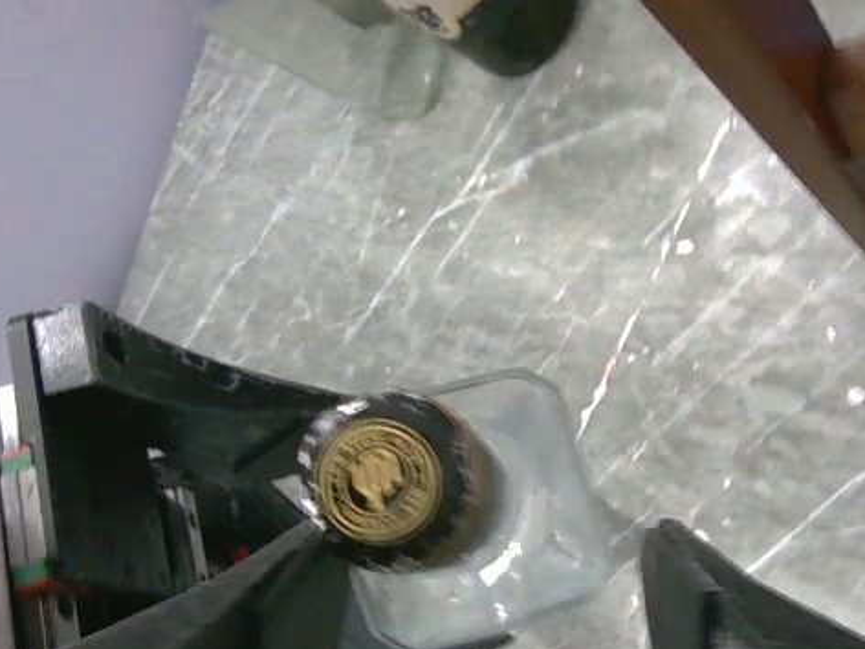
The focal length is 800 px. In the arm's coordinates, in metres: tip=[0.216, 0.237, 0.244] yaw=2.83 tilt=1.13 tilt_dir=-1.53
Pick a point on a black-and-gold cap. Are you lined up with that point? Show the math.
Black-and-gold cap: at (396, 466)
Going straight down, the gripper lands at: (838, 545)
Error right in the image ≈ 0.011 m (measured parallel to the ground, though from here the point appears left of the landing spot)
Error up in the image ≈ 0.009 m
Image right, in the arm's axes = (cos(yaw), sin(yaw)) = (cos(2.83), sin(2.83)) = (-0.952, 0.307)
Image up, in the arm's axes = (-sin(yaw), cos(yaw)) = (-0.307, -0.952)
Move = error right × image right + error up × image up = 0.011 × (-0.952, 0.307) + 0.009 × (-0.307, -0.952) = (-0.013, -0.005) m
Target = tip + move = (0.216, 0.237) + (-0.013, -0.005) = (0.203, 0.232) m
Length of the move = √((-0.013)² + (-0.005)²) = 0.014 m
Lined up (within 0.02 m)? 0.014 < 0.02, so yes
